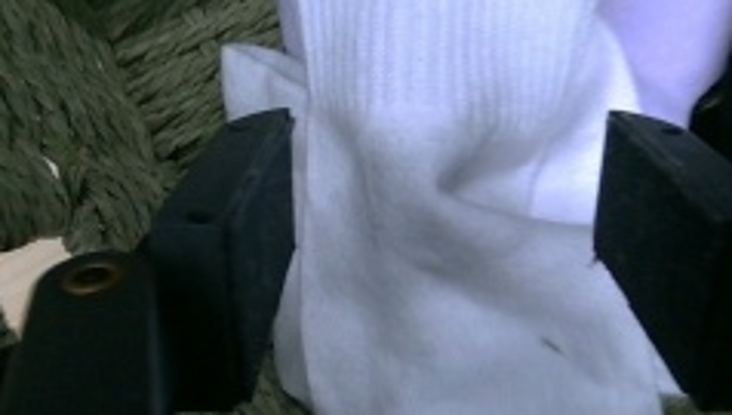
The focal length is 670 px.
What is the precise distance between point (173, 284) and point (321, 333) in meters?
0.08

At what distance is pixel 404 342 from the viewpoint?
152 millimetres

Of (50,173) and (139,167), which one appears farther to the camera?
(139,167)

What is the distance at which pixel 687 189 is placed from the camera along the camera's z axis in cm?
8.1

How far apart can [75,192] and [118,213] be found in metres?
0.01

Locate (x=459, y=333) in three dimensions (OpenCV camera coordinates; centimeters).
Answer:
(2.1, 2.8, 15.0)

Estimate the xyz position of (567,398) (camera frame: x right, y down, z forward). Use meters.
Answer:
(0.045, 0.042, 0.148)

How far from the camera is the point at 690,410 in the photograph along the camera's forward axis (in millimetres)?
191

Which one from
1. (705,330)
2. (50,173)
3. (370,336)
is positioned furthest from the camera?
(370,336)

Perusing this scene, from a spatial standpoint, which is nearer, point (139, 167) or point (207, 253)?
point (207, 253)

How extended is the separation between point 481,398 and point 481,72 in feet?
0.24

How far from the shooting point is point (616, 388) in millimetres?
146

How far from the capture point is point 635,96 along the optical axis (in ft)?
0.52

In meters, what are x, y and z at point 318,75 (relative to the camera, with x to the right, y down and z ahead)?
(-0.010, -0.029, 0.147)

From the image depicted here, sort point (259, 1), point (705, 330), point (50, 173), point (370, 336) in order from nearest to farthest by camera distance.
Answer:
point (705, 330), point (50, 173), point (370, 336), point (259, 1)

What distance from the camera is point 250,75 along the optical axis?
17.3 cm

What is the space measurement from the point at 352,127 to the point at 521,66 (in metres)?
0.04

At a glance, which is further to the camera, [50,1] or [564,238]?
[50,1]

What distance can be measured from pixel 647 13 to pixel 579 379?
0.10m

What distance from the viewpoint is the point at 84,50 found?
17.3 cm

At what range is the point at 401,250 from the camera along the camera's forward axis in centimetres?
14.9

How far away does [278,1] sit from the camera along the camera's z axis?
6.94 inches

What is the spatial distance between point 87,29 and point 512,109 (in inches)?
4.61
